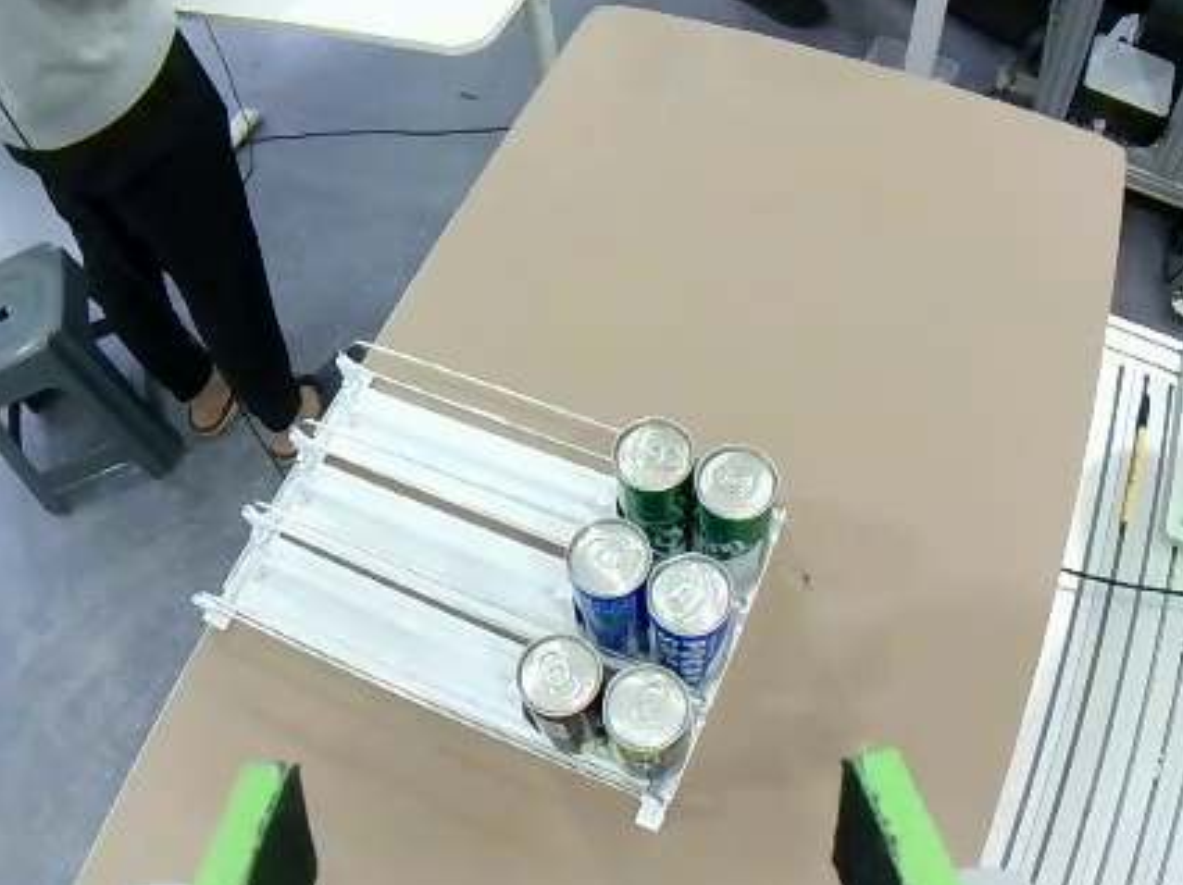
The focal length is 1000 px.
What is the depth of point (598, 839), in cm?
64.8
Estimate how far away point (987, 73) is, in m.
2.196
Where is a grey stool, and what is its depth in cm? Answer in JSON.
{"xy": [20, 345], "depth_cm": 151.3}
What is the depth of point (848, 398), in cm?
78.5
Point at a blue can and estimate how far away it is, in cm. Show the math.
Position in the image: (612, 553)
Edge pixels: (573, 588), (642, 588)
Span in pixels = 642 - 573 = 69 px
Physical span ≈ 4.1 cm
Distance from the camera = focal length * physical span / span in pixels = 1000 * 4.1 / 69 = 59.4 cm
